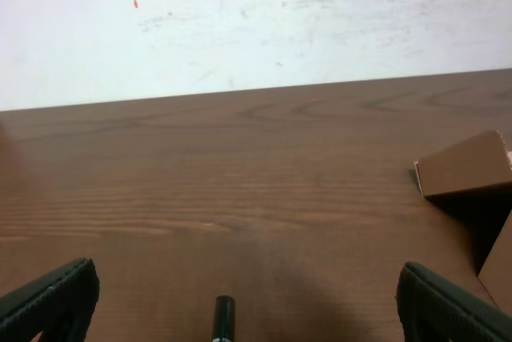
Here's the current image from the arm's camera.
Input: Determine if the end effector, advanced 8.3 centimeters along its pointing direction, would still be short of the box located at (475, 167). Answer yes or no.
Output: yes
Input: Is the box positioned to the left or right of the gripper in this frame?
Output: right
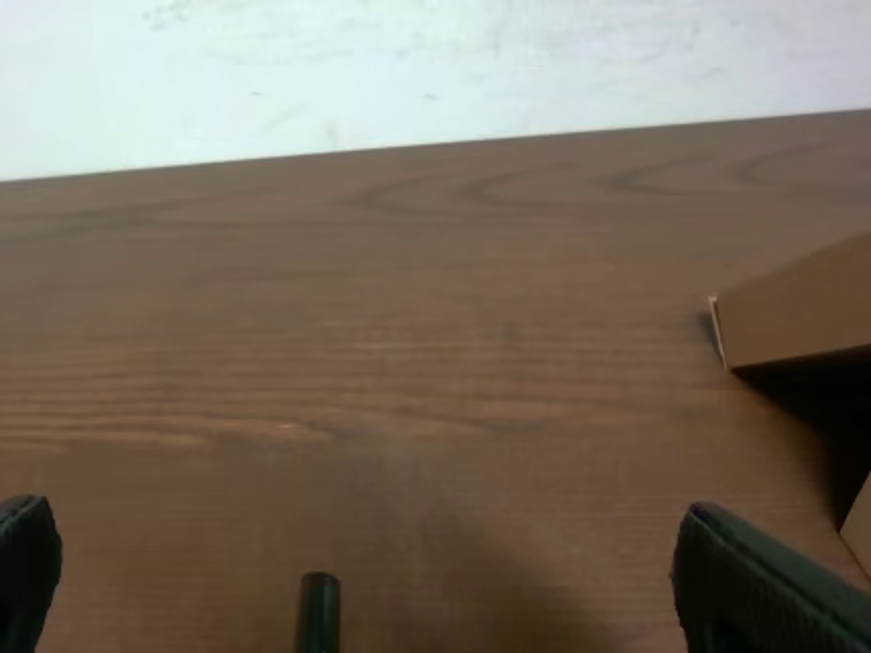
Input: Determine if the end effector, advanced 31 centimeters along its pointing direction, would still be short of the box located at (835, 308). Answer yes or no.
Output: no
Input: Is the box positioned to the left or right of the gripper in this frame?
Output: right
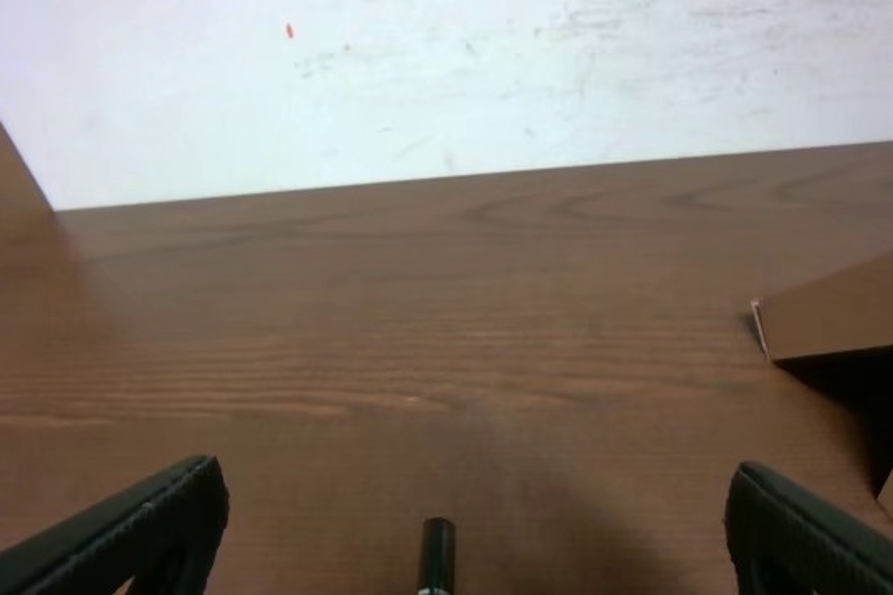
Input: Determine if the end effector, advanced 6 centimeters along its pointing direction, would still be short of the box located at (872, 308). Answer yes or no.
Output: yes
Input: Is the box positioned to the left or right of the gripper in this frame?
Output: right
